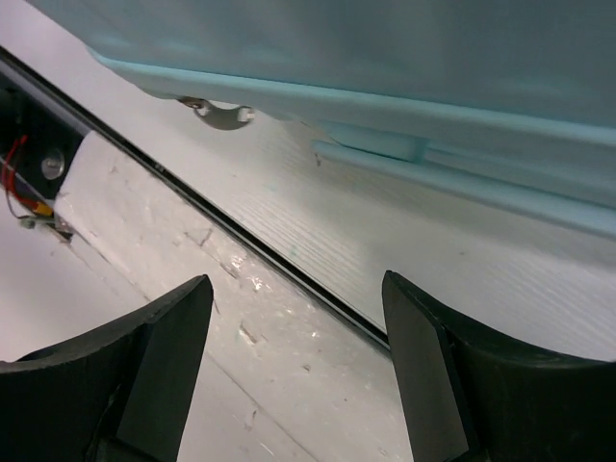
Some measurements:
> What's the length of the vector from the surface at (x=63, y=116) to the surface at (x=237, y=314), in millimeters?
258 millimeters
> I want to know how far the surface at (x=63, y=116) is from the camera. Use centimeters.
36 centimeters
